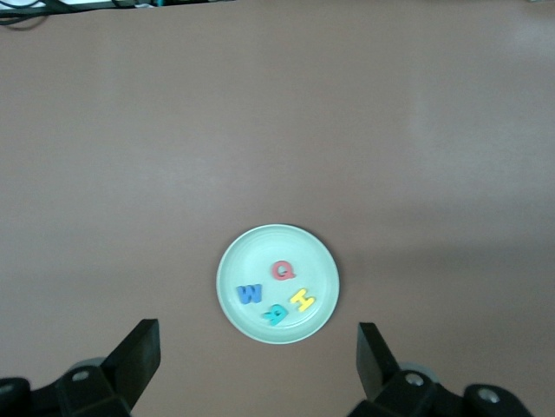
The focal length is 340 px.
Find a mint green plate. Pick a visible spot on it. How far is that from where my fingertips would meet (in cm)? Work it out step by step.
Where the fingertips would meet: pixel (259, 339), depth: about 16.4 cm
Mint green plate: pixel (257, 287), depth: about 57.2 cm
Forward = object depth - fingertip depth = 57.2 - 16.4 = 40.8 cm
Right of the fingertips: about -2.9 cm
Down from the fingertips: about 6.5 cm
Distance = sqrt(forward^2 + right^2 + down^2) = sqrt(40.8^2 + (-2.9)^2 + 6.5^2) = 41.4 cm
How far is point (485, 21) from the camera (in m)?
0.53
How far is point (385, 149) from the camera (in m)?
0.55
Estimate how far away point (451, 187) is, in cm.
54.9
